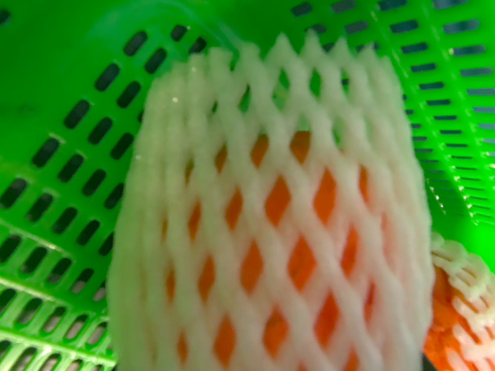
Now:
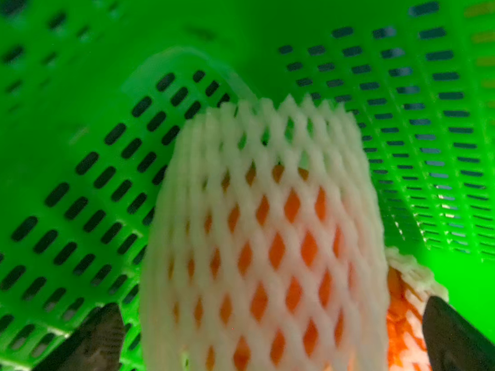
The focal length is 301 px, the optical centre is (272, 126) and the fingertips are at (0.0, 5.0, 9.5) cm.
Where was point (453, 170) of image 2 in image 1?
out of view
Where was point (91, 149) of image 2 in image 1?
[49, 135]
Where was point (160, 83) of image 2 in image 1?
[127, 46]
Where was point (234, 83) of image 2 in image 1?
[226, 38]
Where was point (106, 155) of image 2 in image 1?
[68, 141]
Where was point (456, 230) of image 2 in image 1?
out of view
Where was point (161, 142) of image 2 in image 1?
[137, 120]
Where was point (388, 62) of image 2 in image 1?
out of view
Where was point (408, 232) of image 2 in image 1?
[450, 206]
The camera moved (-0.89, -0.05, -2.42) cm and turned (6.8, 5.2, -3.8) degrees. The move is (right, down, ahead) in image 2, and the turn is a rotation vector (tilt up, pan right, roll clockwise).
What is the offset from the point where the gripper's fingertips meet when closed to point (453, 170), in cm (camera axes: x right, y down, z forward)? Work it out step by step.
Match in image 1: out of view, so can't triangulate
Depth by eye ≈ 11.2 cm
Right of the camera = (x - centre x) × depth / focal length = (453 - 272) × 11.2 / 301 = 6.7 cm
Down from the camera = (y - centre y) × depth / focal length = (170 - 126) × 11.2 / 301 = 1.6 cm
From the fingertips = (right, down, depth) - fingertips = (6.7, 1.6, 11.2) - (0.0, 5.0, 9.5) = (6.7, -3.4, 1.7) cm
Between the fingers? no
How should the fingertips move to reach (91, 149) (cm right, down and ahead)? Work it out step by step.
Match in image 1: (49, 135)
Lens distortion: small
With the camera's turn undone = (49, 135) rotated by (-6.8, -5.2, 3.8) degrees = (0, 156)
Parallax in x = 0 - 91 = -91 px
Pixels from centre = 0 - 272 = -272 px
Depth = (focal length × move right - pixels from centre × move ahead) / parallax = (301 × (-0.89) - (-272) × (-2.42)) / (-91) = (-267.89 - 658.24) / (-91) = -926.13 / (-91) = 10.2 cm
Right of the camera = (x - centre x) × depth / focal length = (91 - 272) × 10.2 / 301 = -6.1 cm
Down from the camera = (y - centre y) × depth / focal length = (149 - 126) × 10.2 / 301 = 0.8 cm
From the fingertips = (right, down, depth) - fingertips = (-6.1, 0.8, 10.2) - (0.0, 5.0, 9.5) = (-6.1, -4.2, 0.7) cm
Between the fingers? no
